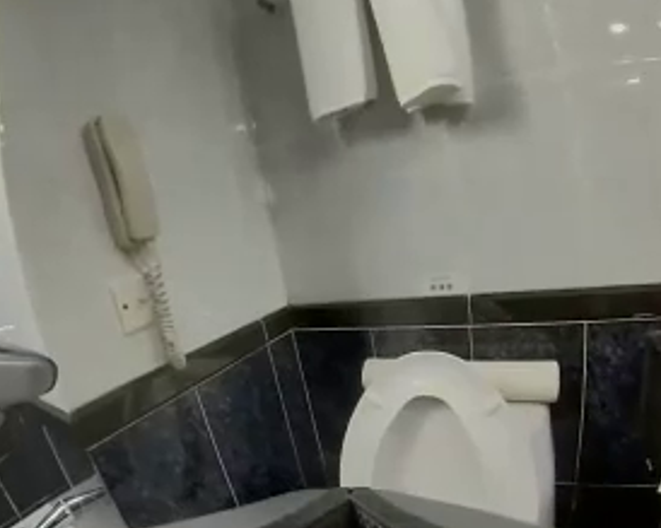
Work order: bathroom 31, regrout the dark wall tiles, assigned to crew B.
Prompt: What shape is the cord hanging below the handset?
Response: Coiled, like a spiral.

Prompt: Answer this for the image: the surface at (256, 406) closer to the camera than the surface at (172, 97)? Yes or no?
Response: no

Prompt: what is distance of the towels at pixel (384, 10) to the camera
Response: around 59.6 cm

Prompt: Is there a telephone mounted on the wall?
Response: Yes, on the left wall.

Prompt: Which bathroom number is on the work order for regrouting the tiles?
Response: The work order is for bathroom 31.

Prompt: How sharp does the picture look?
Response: Somewhat soft and blurry.

